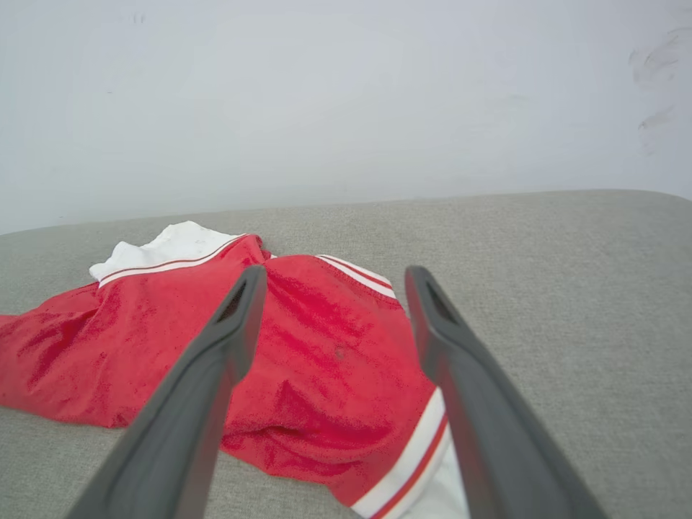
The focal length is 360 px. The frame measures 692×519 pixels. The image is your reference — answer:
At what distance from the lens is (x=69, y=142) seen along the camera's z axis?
63.7 cm

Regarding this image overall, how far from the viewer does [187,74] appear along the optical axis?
547 mm

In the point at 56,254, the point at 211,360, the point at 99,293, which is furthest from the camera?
the point at 56,254

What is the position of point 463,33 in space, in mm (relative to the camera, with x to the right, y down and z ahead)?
(165, -317, 488)

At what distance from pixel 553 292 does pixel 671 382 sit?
0.095m

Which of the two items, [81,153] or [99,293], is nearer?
[99,293]

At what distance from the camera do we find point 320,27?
1.627 feet

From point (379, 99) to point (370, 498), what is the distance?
526 millimetres

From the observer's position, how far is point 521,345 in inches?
10.09

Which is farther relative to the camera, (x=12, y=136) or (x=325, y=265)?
(x=12, y=136)

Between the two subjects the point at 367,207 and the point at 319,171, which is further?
the point at 319,171

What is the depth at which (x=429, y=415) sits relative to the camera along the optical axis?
17.8 centimetres

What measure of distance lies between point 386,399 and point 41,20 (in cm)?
75.5

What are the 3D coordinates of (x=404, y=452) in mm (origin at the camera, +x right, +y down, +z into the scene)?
(29, 95, 174)

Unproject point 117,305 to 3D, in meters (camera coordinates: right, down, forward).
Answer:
(-0.197, 0.039, 0.293)

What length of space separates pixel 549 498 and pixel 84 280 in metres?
0.468

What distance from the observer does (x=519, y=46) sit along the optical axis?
0.491m

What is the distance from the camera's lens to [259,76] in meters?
0.542

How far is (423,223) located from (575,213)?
0.545 ft

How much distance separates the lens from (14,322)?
0.907 ft

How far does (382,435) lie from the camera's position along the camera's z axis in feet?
0.589

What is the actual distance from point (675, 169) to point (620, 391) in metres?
0.556

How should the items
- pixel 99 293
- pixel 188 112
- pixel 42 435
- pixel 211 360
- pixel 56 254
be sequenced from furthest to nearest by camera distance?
pixel 188 112, pixel 56 254, pixel 99 293, pixel 42 435, pixel 211 360
